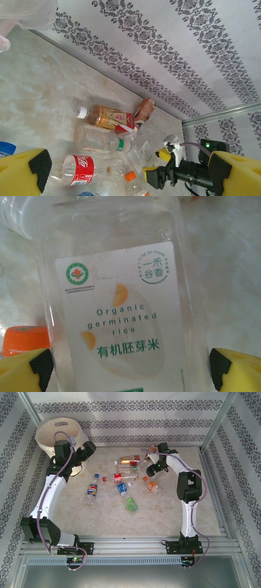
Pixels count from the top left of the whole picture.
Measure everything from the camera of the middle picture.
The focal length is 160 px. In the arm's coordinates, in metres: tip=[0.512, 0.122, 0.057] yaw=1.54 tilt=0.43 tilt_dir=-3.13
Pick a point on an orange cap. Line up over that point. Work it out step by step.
Orange cap: pixel (25, 337)
Where the gripper would land: (131, 356)
Gap right in the picture: about -0.073 m
Gap up in the picture: about 0.007 m
Picture right, in the arm's axes = (cos(yaw), sin(yaw)) = (cos(1.54), sin(1.54)) = (0.031, 1.000)
Picture up, in the arm's axes = (-sin(yaw), cos(yaw)) = (-1.000, 0.031)
Move = gap right * picture right + gap up * picture up = -0.073 * (0.031, 1.000) + 0.007 * (-1.000, 0.031) = (-0.009, -0.073) m
New position = tip + move = (0.512, 0.122) + (-0.009, -0.073) = (0.503, 0.049) m
Distance to move = sqrt((-0.009)^2 + (-0.073)^2) = 0.074 m
Already lined up (within 0.02 m)? 0.074 >= 0.02, so no
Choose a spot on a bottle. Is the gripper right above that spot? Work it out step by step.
Bottle: pixel (118, 277)
Where the gripper would land: (131, 356)
Gap right in the picture: about -0.006 m
Gap up in the picture: about 0.044 m
Picture right, in the arm's axes = (cos(yaw), sin(yaw)) = (cos(1.54), sin(1.54)) = (0.031, 1.000)
Picture up, in the arm's axes = (-sin(yaw), cos(yaw)) = (-1.000, 0.031)
Move = gap right * picture right + gap up * picture up = -0.006 * (0.031, 1.000) + 0.044 * (-1.000, 0.031) = (-0.044, -0.005) m
New position = tip + move = (0.512, 0.122) + (-0.044, -0.005) = (0.468, 0.117) m
Distance to move = sqrt((-0.044)^2 + (-0.005)^2) = 0.044 m
Lined up (within 0.02 m)? 0.044 >= 0.02, so no
